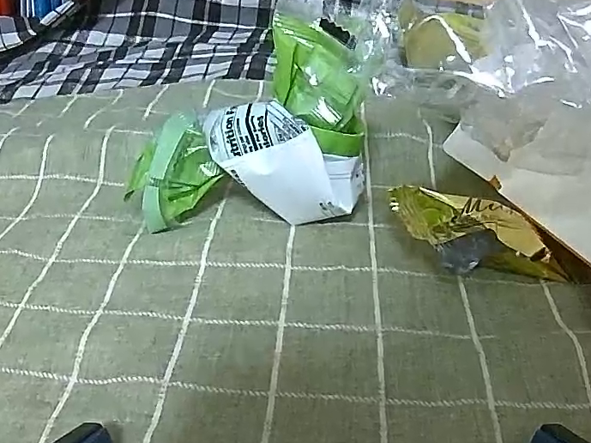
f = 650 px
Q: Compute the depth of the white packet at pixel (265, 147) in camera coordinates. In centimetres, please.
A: About 23 cm
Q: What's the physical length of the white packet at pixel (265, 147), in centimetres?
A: About 6 cm
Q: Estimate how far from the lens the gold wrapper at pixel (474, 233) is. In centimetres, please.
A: About 21 cm
